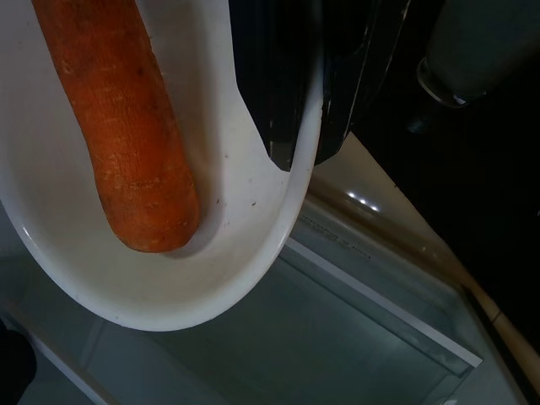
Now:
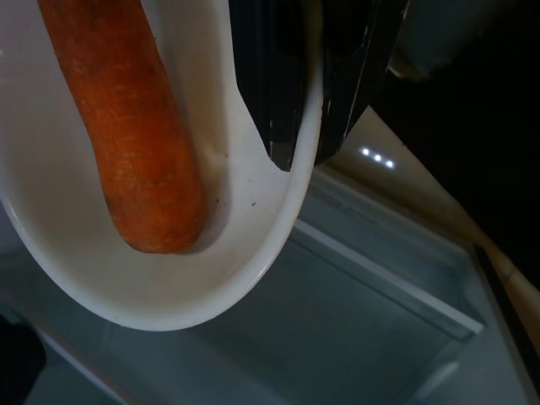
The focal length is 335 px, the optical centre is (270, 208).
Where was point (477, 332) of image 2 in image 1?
[476, 366]
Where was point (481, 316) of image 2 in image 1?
[478, 352]
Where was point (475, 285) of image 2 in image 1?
[468, 322]
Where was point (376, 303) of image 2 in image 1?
[374, 334]
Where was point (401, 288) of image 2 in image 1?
[400, 319]
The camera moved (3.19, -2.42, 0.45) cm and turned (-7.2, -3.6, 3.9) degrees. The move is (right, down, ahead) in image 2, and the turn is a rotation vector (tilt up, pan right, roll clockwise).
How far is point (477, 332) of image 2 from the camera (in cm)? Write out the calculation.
Match in image 1: (476, 366)
Lens distortion: small
Corrected for the turn = (476, 366) rotated by (7.2, 3.6, -3.9) degrees = (504, 308)
Shift in x = 504 - 477 = 27 px
Pixels from centre = 504 - 270 = 234 px
Depth = (focal length * move right - pixels from centre * move ahead) / shift = (335 * 3.19 - 234 * 0.45) / 27 = (1068.65 - 105.3) / 27 = 963.35 / 27 = 35.7 cm
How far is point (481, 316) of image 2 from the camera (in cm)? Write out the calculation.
Match in image 1: (478, 352)
Lens distortion: small
Corrected for the turn = (478, 352) rotated by (7.2, 3.6, -3.9) degrees = (507, 294)
Shift in x = 507 - 481 = 26 px
Pixels from centre = 507 - 270 = 237 px
Depth = (focal length * move right - pixels from centre * move ahead) / shift = (335 * 3.19 - 237 * 0.45) / 26 = (1068.65 - 106.65) / 26 = 962 / 26 = 37.0 cm
